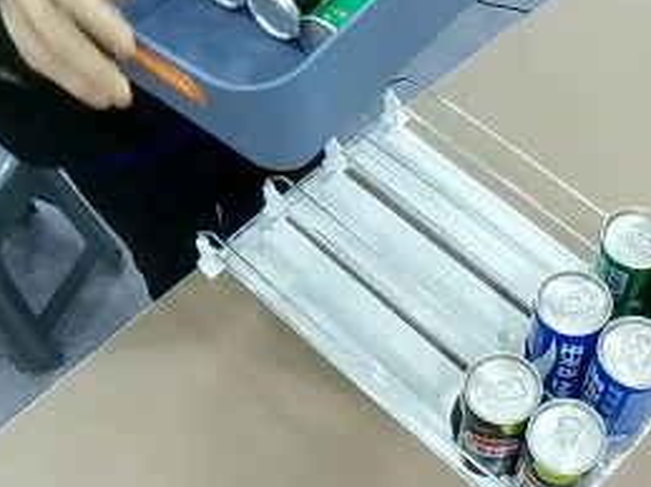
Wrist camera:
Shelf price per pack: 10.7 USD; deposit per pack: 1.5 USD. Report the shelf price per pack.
10.7 USD
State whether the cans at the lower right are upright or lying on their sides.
They are upright.
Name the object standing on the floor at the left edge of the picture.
It is a grey stool.
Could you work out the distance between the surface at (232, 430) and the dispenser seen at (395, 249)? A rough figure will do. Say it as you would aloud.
Twenty-one centimetres
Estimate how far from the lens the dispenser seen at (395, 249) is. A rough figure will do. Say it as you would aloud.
Seventy-eight centimetres
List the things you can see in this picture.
There are drink cans, a clear rack with wire rails, a blue-grey bin holding more cans, a table, a stool and a person's hand.
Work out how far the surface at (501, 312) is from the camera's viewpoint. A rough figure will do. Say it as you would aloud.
Seventy-three centimetres
